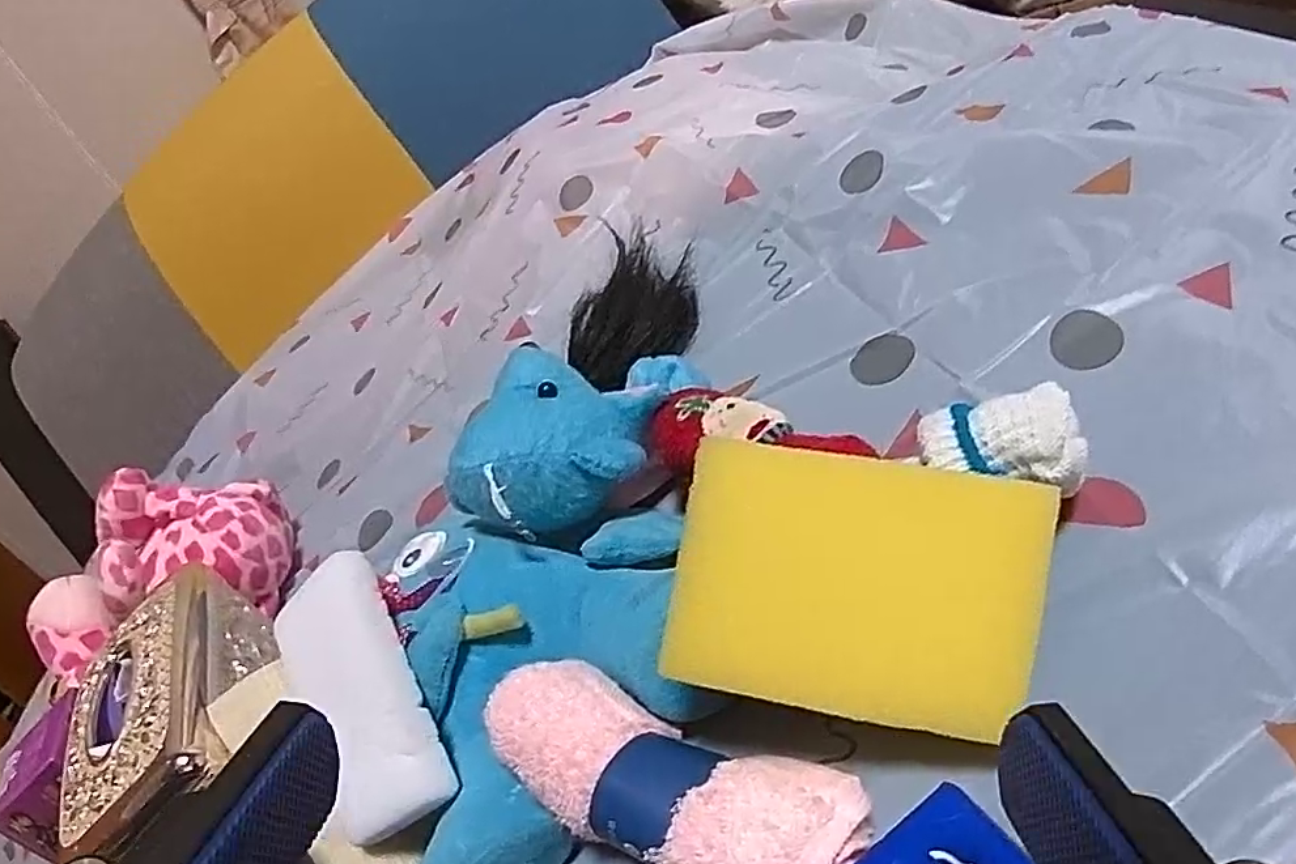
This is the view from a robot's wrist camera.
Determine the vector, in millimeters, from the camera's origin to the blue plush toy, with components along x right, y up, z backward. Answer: (-45, -35, -291)
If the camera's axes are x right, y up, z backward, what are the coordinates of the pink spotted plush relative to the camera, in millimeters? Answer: (-297, -43, -437)
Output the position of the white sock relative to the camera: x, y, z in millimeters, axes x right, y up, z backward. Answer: (97, 8, -216)
